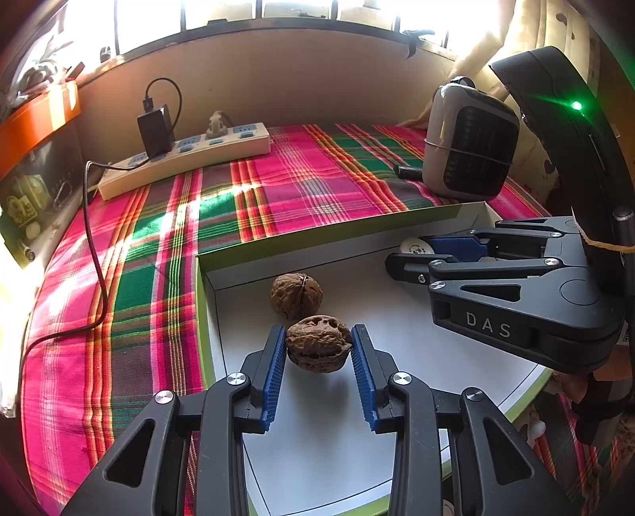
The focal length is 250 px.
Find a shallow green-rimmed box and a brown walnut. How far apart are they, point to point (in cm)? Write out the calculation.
Shallow green-rimmed box: at (318, 463), depth ~ 9.2 cm
Brown walnut: at (318, 343), depth ~ 10.6 cm
Difference across the image ~ 6.1 cm
Depth difference = 10.6 - 9.2 = 1.4 cm
Straight-line distance = sqrt(difference across the image**2 + depth difference**2) = sqrt(6.1**2 + 1.4**2) = 6.3 cm
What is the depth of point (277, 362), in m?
0.09
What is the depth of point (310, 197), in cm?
22.5
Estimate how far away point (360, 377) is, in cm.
9.1
